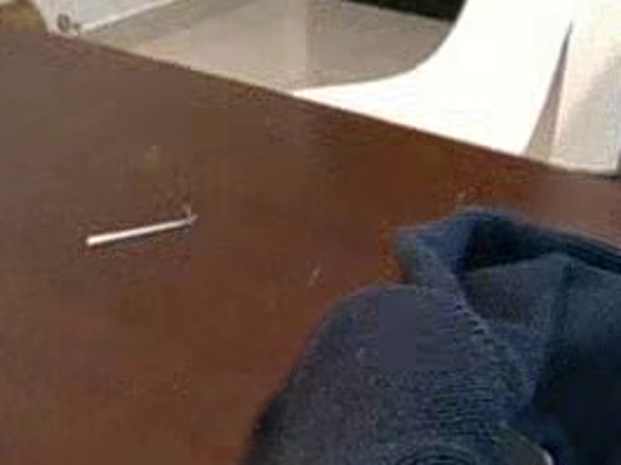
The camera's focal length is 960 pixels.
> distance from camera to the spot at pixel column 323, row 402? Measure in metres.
Roughly 0.088m
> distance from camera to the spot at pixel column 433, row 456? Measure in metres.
Roughly 0.076m
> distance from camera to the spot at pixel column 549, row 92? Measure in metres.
Roughly 1.152m
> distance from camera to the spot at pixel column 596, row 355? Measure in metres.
Roughly 0.130m
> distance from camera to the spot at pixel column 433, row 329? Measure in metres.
Roughly 0.094m
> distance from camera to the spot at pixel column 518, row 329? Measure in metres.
Roughly 0.118m
